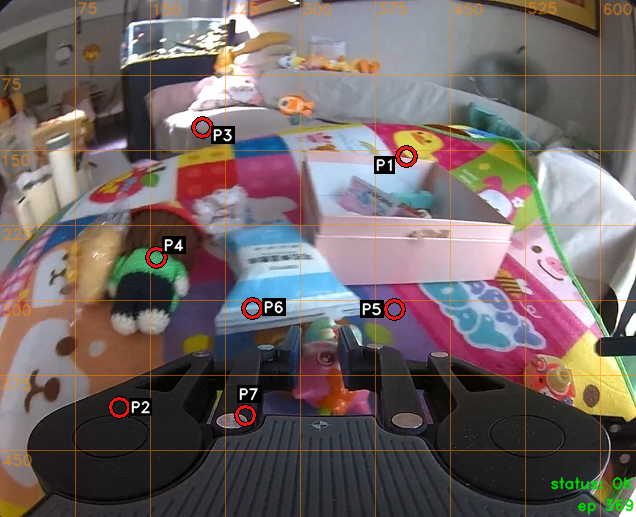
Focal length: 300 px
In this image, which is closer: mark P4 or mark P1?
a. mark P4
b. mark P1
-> a
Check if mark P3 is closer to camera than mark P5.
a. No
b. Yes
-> a
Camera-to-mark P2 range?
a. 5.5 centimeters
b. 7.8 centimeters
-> a
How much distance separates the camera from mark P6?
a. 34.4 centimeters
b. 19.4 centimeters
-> b
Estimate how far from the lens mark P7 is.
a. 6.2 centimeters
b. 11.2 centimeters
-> a
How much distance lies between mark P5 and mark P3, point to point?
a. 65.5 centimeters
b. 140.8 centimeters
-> b
